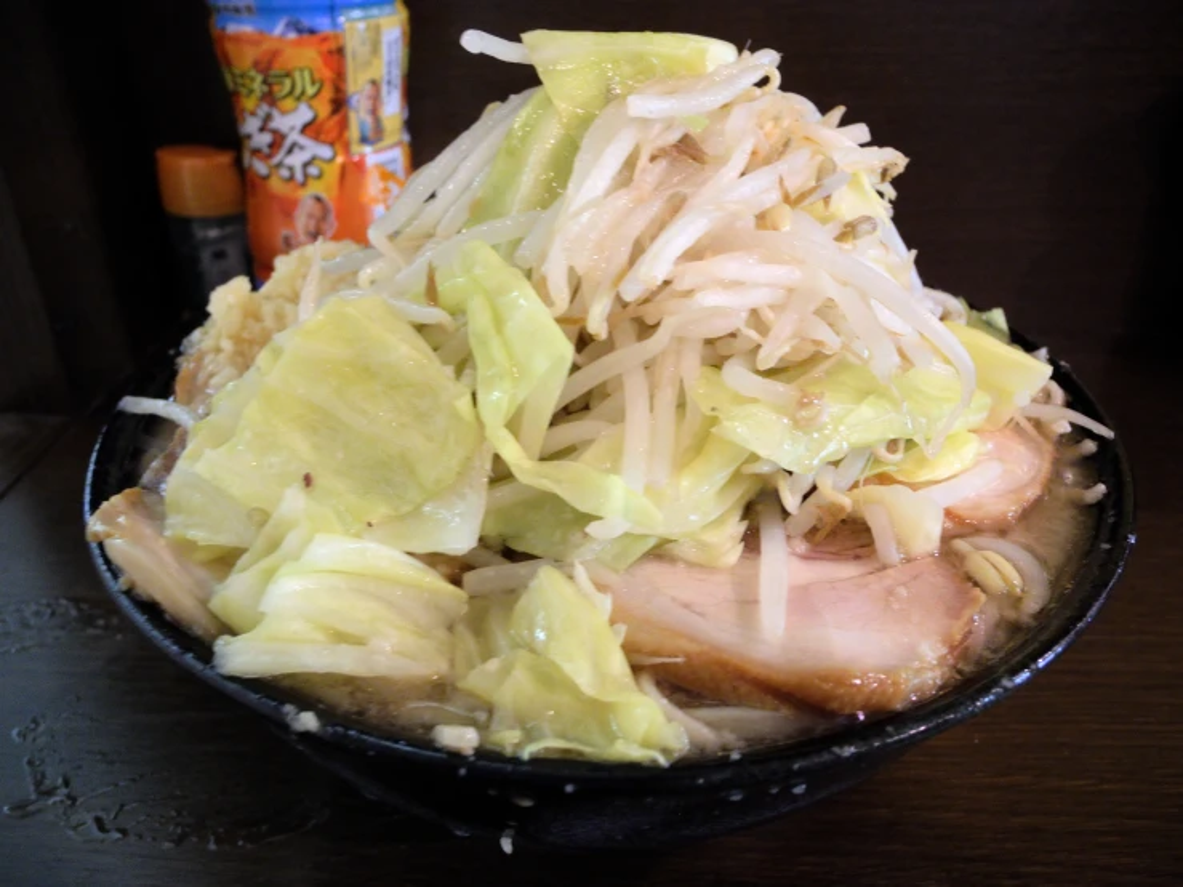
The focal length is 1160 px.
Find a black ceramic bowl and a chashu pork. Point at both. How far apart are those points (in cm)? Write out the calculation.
Black ceramic bowl: pixel (621, 788), depth ≈ 19.0 cm
Chashu pork: pixel (822, 633), depth ≈ 21.5 cm
Offset in the image plane ≈ 4.3 cm
Depth offset = 21.5 - 19.0 = 2.5 cm
Total distance = √(offset in the image plane² + depth offset²) = √(4.3² + 2.5²) = 5.0 cm
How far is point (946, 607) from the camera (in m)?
0.221
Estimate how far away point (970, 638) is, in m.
0.218
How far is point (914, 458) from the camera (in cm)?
24.8
